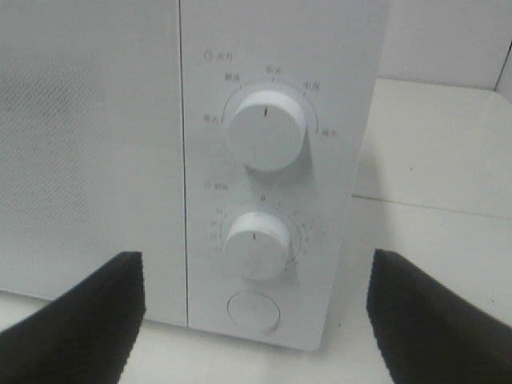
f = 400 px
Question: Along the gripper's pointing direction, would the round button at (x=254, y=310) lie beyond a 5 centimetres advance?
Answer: Yes

